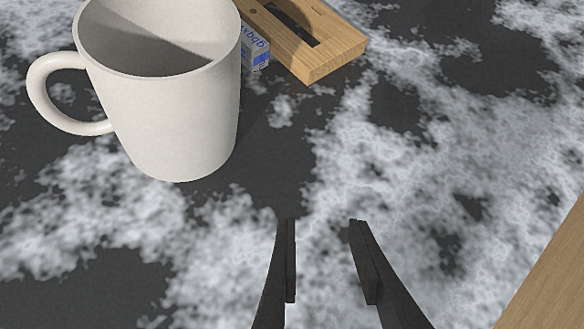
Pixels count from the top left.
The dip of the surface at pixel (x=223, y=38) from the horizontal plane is 89°.
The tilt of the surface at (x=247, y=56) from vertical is 0°.
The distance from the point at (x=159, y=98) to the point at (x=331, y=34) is 215 millimeters.
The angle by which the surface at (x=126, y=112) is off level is 89°.
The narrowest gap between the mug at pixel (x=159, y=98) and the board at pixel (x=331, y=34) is 74 millimeters.
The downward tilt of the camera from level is 56°.
